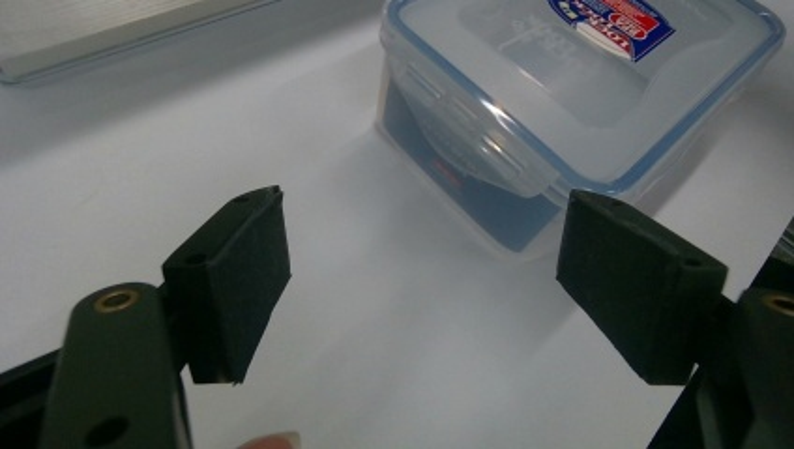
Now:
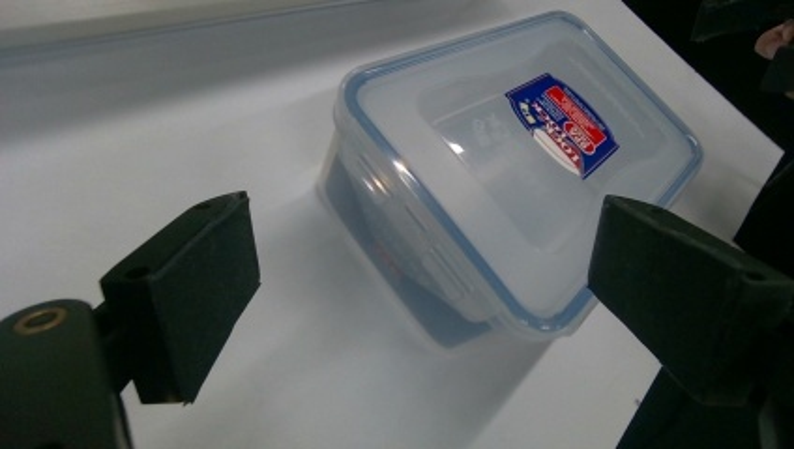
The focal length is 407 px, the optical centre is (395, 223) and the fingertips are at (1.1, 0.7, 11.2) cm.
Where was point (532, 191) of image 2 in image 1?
[580, 76]
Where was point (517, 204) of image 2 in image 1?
[565, 89]
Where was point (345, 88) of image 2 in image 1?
[387, 8]
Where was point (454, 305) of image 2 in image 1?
[509, 187]
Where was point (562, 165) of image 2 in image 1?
[610, 51]
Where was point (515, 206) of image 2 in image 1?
[563, 90]
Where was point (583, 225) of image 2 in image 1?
[637, 101]
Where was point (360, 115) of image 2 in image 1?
[403, 28]
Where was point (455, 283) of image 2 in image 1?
[509, 162]
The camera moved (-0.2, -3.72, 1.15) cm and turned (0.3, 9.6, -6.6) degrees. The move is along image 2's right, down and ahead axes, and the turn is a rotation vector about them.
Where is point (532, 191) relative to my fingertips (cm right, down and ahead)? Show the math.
Same point in image 1: (580, 76)
Lens distortion: small
Corrected for the turn = (580, 76) rotated by (-0.3, -9.6, 6.6) degrees = (517, 104)
Parallax in y = 104 - 191 = -87 px
Pixels from centre = 104 - 223 = -119 px
Depth = (focal length * move down - pixels from centre * move ahead) / parallax = (407 * (-3.72) - (-119) * 1.15) / (-87) = (-1514.04 - (-136.85)) / (-87) = -1377.19 / (-87) = 15.8 cm
Right of the camera = (x - centre x) * depth / focal length = (532 - 395) * 15.8 / 407 = 5.3 cm
Down from the camera = (y - centre y) * depth / focal length = (191 - 223) * 15.8 / 407 = -1.2 cm
Offset = (right, down, depth) - fingertips = (5.3, -1.2, 15.8) - (1.1, 0.7, 11.2) = (4.2, -1.9, 4.6) cm
Between the fingers? no
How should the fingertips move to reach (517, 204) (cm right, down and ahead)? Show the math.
Same point in image 1: (565, 89)
Lens distortion: small
Corrected for the turn = (565, 89) rotated by (-0.3, -9.6, 6.6) degrees = (502, 114)
Parallax in y = 114 - 204 = -90 px
Pixels from centre = 114 - 223 = -109 px
Depth = (focal length * move down - pixels from centre * move ahead) / parallax = (407 * (-3.72) - (-109) * 1.15) / (-90) = (-1514.04 - (-125.35)) / (-90) = -1388.69 / (-90) = 15.4 cm
Right of the camera = (x - centre x) * depth / focal length = (517 - 395) * 15.4 / 407 = 4.6 cm
Down from the camera = (y - centre y) * depth / focal length = (204 - 223) * 15.4 / 407 = -0.7 cm
Offset = (right, down, depth) - fingertips = (4.6, -0.7, 15.4) - (1.1, 0.7, 11.2) = (3.5, -1.4, 4.2) cm
Between the fingers? no
